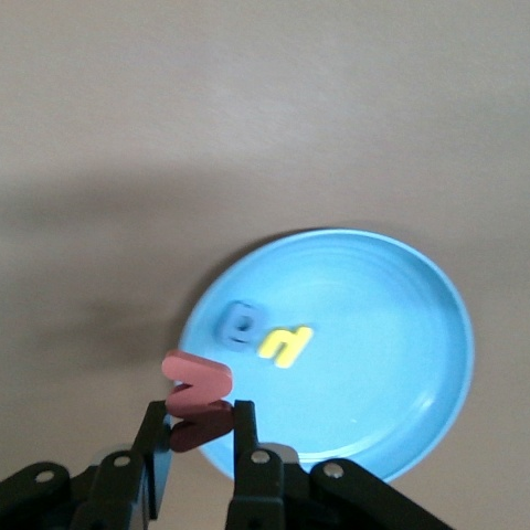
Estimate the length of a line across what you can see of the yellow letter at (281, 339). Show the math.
Actual span ≈ 2.5 cm
Endpoints: (270, 332), (300, 352)
Span in pixels = √((300 - 270)² + (352 - 332)²) = 36 px
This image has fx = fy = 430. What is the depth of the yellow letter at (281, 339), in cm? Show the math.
Distance from the camera = focal length × actual span / span in pixels = 430 × 2.5 / 36 = 29.9 cm
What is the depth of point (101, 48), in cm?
24.6
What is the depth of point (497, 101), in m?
0.27
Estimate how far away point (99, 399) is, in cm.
29.9
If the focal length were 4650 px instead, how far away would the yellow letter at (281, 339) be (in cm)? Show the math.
Distance from the camera = focal length × actual span / span in pixels = 4650 × 2.5 / 36 = 322.9 cm
